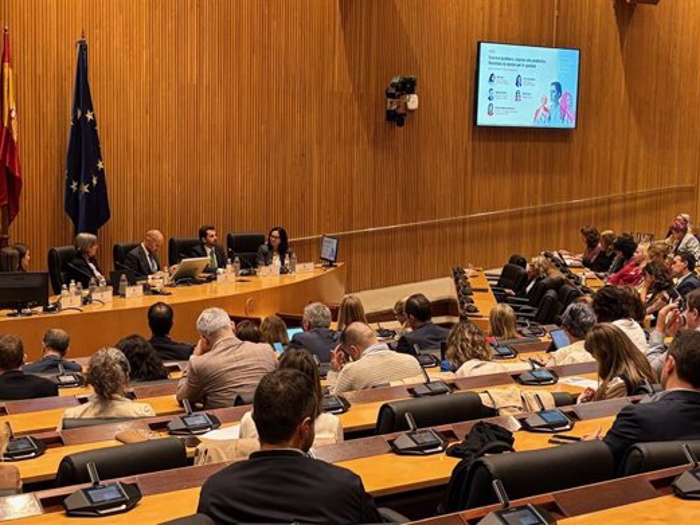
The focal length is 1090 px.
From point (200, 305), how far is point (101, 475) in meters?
6.19

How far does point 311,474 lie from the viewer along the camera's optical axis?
295cm

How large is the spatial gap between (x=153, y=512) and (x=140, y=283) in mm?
7033

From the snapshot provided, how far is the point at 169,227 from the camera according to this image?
12509mm

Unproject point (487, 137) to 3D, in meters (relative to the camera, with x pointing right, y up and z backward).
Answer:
(1.99, 1.81, -15.86)

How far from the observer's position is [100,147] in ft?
38.2

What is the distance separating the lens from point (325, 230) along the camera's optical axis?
1407cm

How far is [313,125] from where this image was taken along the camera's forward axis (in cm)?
1383

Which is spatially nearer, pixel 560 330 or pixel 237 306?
pixel 560 330

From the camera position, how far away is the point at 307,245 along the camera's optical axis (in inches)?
546

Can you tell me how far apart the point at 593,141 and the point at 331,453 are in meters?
14.0

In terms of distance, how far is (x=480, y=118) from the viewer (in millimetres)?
15573

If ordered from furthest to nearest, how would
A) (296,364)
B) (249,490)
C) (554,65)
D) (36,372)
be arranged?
(554,65) > (36,372) > (296,364) > (249,490)

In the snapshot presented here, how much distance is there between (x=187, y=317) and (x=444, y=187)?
254 inches

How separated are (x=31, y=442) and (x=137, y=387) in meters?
1.56

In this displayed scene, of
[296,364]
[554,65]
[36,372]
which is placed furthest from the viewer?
[554,65]

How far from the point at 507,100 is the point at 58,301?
28.0 feet

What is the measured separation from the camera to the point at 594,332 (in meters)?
4.96

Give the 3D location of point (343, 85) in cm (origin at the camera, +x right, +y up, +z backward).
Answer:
(-9, 228, -1407)

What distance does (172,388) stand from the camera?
598cm

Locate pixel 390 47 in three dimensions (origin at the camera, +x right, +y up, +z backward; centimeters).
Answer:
(54, 286, -1454)

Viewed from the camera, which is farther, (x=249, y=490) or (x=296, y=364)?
(x=296, y=364)

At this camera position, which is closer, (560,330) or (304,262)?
(560,330)
